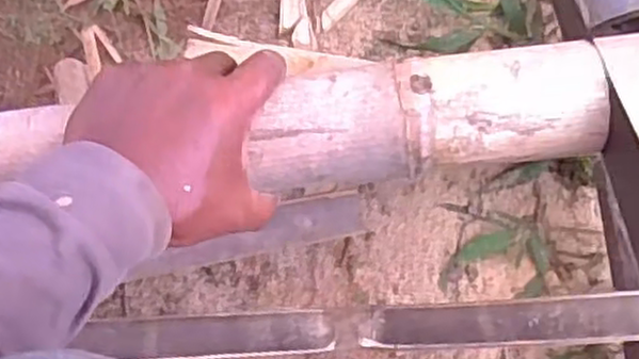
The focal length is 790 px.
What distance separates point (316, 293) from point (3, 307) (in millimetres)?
318

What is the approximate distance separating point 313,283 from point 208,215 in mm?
208

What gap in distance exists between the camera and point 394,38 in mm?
661

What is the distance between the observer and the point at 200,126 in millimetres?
401

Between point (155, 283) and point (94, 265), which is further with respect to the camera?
point (155, 283)

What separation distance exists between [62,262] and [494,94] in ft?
0.804

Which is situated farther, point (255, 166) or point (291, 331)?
point (291, 331)

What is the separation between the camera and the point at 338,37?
666 mm

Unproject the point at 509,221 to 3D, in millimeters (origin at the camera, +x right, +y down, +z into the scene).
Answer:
(148, 32, 617)

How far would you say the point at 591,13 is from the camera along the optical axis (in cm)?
54.0

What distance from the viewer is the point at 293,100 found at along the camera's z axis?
1.443 feet

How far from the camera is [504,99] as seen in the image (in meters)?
0.437

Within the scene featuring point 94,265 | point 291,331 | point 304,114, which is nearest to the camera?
point 94,265

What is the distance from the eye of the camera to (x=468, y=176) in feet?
2.090

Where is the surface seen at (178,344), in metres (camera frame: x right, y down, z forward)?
(-0.087, 0.102, 0.489)

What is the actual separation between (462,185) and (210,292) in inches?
8.51

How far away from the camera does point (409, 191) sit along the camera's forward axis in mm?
631

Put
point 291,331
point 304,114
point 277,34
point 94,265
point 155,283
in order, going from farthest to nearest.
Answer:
point 277,34 → point 155,283 → point 291,331 → point 304,114 → point 94,265

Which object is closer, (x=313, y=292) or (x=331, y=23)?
(x=313, y=292)

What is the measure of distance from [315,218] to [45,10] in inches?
11.15

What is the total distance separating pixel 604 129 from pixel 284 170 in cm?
18.2

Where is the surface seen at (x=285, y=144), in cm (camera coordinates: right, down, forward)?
(-1.9, -2.0, 43.6)

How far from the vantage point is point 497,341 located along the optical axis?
475mm
